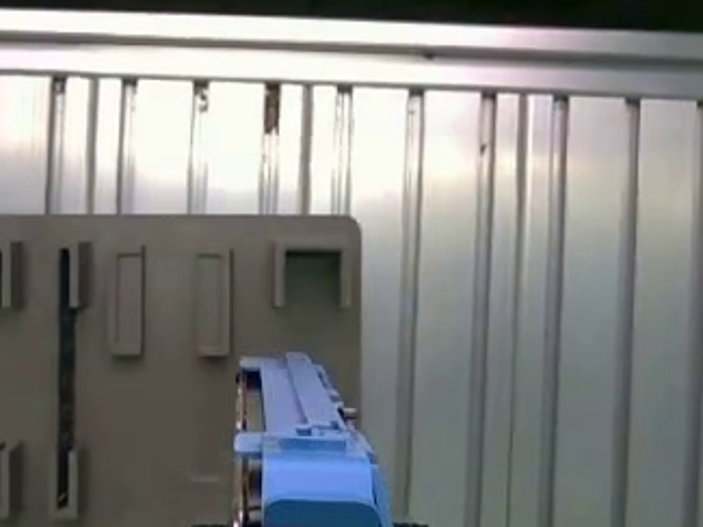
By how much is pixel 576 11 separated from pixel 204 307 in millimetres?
1063

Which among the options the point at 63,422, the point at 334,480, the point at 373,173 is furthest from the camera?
the point at 373,173

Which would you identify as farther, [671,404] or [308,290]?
[671,404]

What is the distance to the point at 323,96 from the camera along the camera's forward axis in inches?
18.79

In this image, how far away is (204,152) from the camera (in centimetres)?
47.5

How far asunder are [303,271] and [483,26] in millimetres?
168

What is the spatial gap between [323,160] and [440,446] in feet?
0.559

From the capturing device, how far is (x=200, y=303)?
455mm

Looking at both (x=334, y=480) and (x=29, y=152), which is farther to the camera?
(x=29, y=152)

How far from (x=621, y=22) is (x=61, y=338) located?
1.146m

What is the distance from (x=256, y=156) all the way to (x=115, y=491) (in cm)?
19.9

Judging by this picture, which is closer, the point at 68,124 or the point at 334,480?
the point at 334,480

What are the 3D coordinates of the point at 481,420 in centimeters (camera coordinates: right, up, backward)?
(7.0, -8.6, -48.9)

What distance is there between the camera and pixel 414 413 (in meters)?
0.485

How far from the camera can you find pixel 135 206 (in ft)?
1.530

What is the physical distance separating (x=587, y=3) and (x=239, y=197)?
1032mm

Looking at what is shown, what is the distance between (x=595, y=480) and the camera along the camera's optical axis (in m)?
0.495

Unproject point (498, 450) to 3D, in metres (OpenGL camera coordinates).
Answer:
(0.079, -0.103, -0.490)

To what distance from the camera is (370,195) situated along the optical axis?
481 mm

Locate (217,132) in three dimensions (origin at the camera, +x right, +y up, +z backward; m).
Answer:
(-0.075, 0.073, -0.471)

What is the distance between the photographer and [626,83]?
1.614 feet

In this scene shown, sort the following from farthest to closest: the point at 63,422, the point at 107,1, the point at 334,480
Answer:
the point at 107,1, the point at 63,422, the point at 334,480

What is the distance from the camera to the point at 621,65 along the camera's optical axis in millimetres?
493
